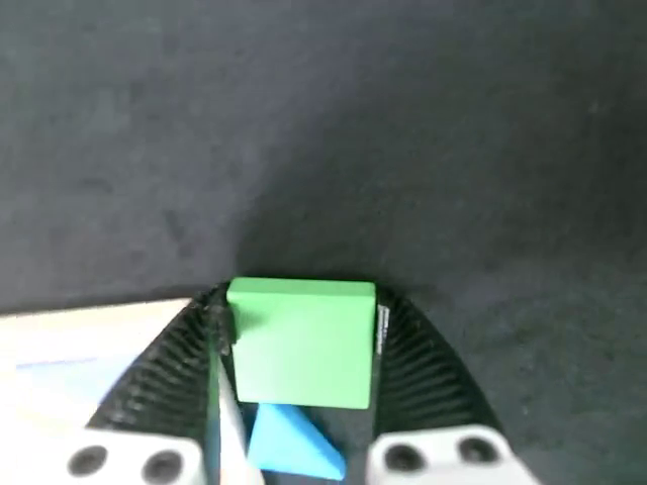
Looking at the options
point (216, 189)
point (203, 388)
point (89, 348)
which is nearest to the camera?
point (203, 388)

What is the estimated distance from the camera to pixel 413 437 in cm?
7.7

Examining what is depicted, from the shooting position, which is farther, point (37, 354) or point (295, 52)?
point (37, 354)

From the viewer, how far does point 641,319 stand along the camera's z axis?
0.413ft

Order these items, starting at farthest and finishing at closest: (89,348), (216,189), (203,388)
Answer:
(89,348), (216,189), (203,388)

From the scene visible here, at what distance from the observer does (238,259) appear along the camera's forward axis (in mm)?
122

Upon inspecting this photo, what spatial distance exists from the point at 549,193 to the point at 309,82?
2.40 inches

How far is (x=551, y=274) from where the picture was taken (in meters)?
0.12

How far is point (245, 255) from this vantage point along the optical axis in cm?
12.1

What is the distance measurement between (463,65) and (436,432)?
70 millimetres

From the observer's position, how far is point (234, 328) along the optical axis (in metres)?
0.12

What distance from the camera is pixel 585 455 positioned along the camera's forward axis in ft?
0.52

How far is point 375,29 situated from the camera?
0.298 ft

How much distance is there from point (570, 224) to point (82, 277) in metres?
0.13

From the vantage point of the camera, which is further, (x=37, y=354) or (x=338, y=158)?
(x=37, y=354)

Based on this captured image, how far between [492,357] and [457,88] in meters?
0.08

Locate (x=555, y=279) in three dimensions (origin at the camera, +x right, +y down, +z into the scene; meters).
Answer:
(0.062, 0.011, 0.120)

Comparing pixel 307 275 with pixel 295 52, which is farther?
pixel 307 275

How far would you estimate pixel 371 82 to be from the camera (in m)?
0.10

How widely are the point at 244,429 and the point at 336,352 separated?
58 millimetres

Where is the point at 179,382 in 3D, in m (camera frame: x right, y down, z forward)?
(-0.027, 0.029, 0.091)

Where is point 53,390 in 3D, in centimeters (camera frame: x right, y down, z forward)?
(-8.4, 4.9, 14.6)
